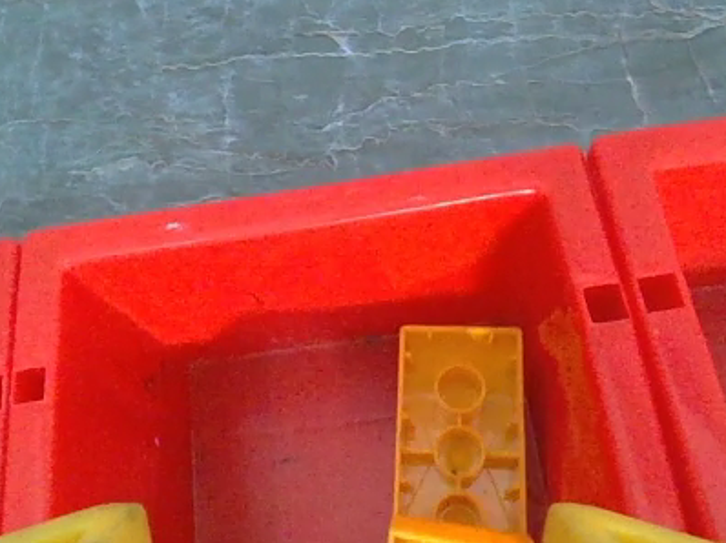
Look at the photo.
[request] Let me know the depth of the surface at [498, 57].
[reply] 0.249 m
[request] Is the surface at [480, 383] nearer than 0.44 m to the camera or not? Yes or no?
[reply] Yes
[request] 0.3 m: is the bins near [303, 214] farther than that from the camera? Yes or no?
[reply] No
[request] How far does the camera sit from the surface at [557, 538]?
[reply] 0.088 m
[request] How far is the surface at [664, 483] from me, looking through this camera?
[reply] 0.118 m
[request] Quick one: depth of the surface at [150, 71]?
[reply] 0.265 m
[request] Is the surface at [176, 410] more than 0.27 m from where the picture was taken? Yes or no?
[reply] No
